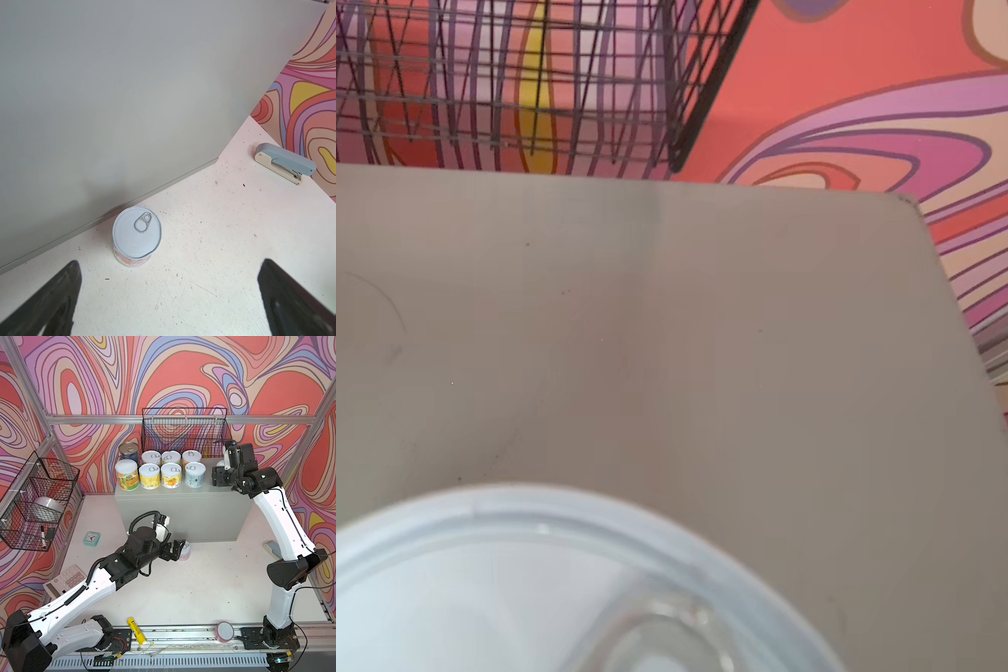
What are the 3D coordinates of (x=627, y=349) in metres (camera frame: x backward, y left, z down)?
(-0.144, 0.013, 0.004)

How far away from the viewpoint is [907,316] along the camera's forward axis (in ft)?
0.579

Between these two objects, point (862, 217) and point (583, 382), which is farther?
point (862, 217)

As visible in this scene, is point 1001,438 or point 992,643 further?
point 1001,438

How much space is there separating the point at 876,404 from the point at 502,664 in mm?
118

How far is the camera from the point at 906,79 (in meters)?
0.385

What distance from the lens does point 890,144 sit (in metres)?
0.426

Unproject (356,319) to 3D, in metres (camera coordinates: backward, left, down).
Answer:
(-0.123, 0.087, -0.005)

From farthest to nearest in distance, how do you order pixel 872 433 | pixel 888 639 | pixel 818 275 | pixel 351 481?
pixel 818 275 > pixel 872 433 > pixel 888 639 > pixel 351 481

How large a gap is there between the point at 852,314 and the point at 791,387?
32 mm

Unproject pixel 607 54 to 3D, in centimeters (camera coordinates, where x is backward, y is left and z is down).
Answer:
(-33.3, 4.3, -17.0)

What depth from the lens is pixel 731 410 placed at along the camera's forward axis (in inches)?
5.71

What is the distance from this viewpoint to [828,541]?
0.136 meters

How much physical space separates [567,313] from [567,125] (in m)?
0.268

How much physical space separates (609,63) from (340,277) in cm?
26.5

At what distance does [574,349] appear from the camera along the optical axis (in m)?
0.139

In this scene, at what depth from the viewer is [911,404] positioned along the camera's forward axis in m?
0.162

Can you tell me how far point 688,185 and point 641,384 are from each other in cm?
7.2

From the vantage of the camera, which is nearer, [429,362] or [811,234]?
[429,362]

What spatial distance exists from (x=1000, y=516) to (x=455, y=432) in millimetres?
131

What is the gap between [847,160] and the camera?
0.433 m

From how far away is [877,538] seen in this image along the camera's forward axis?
14.0 cm

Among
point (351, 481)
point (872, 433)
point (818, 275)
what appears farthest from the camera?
point (818, 275)
